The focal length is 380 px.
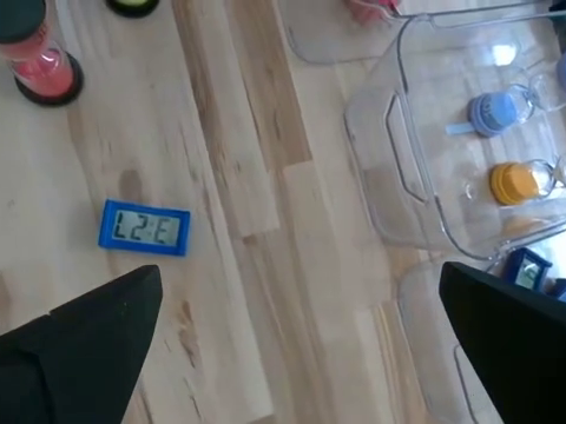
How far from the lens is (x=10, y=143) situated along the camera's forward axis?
27.3cm

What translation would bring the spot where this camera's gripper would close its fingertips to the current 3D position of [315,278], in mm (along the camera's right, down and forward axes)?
(20, 38, 218)

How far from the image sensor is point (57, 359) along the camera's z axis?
0.06 m

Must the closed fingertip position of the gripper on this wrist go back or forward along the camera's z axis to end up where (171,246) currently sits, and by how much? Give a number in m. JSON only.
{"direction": "forward", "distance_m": 0.177}

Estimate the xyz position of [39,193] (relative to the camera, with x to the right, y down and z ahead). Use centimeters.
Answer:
(-18.0, -1.4, 27.5)

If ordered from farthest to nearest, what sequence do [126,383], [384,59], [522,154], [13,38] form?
[522,154], [384,59], [13,38], [126,383]

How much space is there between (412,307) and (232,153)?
8.32 inches

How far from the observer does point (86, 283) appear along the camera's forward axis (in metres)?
0.28

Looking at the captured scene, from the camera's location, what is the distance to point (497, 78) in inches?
15.79

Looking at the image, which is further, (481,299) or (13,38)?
(13,38)

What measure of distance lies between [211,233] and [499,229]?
0.28 meters

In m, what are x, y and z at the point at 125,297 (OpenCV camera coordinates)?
(-0.035, 0.019, 0.083)

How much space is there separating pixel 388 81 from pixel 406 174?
0.218 ft

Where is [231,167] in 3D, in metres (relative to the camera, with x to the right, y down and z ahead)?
(-0.043, -0.037, 0.317)

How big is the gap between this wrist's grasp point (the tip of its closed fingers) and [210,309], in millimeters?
211

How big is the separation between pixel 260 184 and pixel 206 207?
49mm

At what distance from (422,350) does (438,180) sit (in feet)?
0.52

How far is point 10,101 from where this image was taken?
0.28 meters

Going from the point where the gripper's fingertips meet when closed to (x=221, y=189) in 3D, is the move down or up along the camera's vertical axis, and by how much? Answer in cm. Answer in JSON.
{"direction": "up", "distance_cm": 3.7}

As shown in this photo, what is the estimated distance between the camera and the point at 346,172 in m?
0.34

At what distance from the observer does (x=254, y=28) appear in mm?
334

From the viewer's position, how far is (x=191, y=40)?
0.32 metres

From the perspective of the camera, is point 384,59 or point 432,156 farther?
point 432,156

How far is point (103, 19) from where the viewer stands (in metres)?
0.30

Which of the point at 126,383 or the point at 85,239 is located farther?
the point at 85,239

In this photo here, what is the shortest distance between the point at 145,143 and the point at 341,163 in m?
0.17

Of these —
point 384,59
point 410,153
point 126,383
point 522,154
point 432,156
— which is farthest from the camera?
point 522,154
